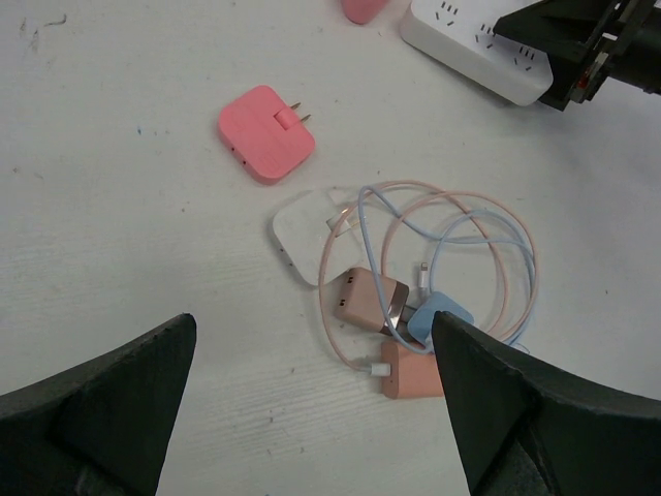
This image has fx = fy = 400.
Fingertips to the pink plug: how far? Use inches. Digits only. 7.5
